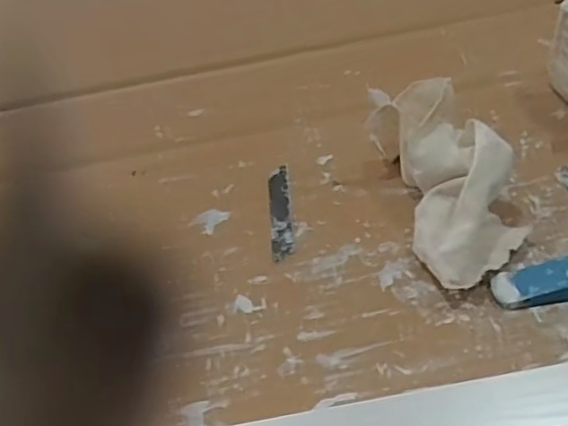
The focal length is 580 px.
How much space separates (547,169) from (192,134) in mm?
306

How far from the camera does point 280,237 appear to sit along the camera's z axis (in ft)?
1.46

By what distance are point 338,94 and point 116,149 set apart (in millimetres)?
213

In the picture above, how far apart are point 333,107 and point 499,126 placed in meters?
0.15

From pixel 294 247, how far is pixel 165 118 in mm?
203

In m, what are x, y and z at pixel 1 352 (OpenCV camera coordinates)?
(-0.197, 0.097, 0.404)

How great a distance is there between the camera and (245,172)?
1.616ft

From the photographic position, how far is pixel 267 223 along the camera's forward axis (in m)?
0.46

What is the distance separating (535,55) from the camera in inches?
21.92

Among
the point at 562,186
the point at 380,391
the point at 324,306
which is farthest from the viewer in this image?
the point at 562,186

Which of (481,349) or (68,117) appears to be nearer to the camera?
(481,349)

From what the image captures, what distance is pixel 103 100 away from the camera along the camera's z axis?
57.5 centimetres

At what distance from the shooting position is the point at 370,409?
1.155 ft

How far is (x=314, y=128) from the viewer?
0.52m

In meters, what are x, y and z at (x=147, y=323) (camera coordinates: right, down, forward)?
(-0.095, 0.077, 0.404)

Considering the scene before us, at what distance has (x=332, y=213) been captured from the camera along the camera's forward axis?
0.46 m

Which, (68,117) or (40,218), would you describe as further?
(68,117)

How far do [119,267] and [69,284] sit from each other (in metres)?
0.04

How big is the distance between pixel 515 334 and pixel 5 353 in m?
0.34

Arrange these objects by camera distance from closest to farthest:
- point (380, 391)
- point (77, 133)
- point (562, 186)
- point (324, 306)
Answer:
point (380, 391), point (324, 306), point (562, 186), point (77, 133)

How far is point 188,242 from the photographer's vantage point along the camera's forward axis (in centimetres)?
44.8

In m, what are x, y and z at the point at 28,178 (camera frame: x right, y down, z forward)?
(-0.227, -0.031, 0.514)

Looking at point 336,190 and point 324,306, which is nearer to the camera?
point 324,306
